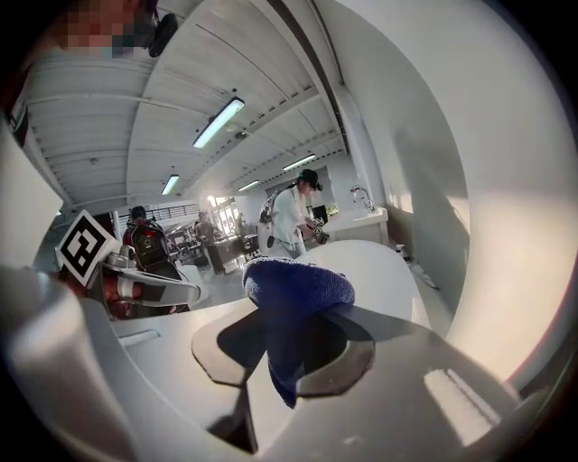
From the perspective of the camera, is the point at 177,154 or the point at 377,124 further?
the point at 177,154

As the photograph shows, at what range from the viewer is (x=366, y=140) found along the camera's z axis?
1.37 metres

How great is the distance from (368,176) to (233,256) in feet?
10.66

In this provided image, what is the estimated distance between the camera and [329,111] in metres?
2.13

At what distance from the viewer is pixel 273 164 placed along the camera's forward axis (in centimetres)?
408.5

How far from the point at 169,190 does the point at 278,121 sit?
3.39m

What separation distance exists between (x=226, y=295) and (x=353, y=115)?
131.83 inches

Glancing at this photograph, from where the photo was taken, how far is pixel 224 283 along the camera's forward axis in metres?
2.55

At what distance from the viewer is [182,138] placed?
1.84 m

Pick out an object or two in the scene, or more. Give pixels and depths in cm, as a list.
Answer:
- blue cloth (297,290): 8.2 cm

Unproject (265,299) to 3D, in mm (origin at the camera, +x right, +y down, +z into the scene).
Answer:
(-16, 46, 83)

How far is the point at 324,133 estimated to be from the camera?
3.21m

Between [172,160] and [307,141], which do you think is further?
[307,141]

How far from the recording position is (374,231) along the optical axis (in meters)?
0.96

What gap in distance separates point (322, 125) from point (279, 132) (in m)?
1.10

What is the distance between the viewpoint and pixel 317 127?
288.2 cm

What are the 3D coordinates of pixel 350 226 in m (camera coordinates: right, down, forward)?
(0.484, -0.016, 1.023)

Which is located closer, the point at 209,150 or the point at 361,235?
the point at 361,235
